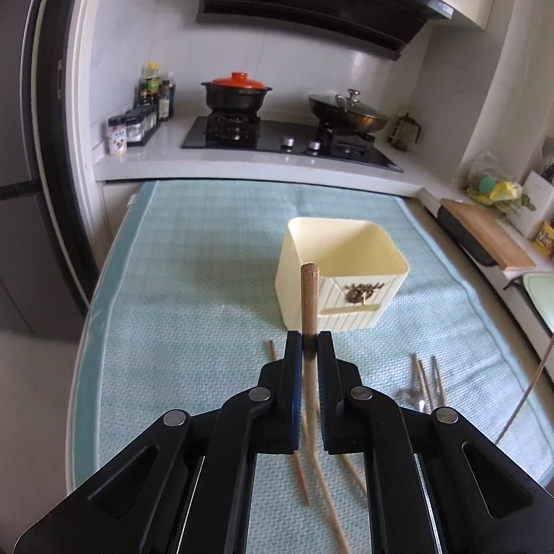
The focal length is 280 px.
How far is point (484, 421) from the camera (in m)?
0.331
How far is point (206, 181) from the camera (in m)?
0.662
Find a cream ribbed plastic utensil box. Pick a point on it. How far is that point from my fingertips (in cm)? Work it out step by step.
Where the fingertips would meet: pixel (306, 341), depth ≈ 13.1 cm
Cream ribbed plastic utensil box: pixel (362, 266), depth ≈ 45.5 cm
Ahead = object depth − fingertip depth = 45.5 − 13.1 = 32.4 cm
Right of the fingertips ≈ 9.3 cm
Down from the fingertips ≈ -3.9 cm
Straight-line distance = √(ahead² + right² + down²) = √(32.4² + 9.3² + (-3.9)²) = 33.9 cm
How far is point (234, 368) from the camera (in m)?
0.339
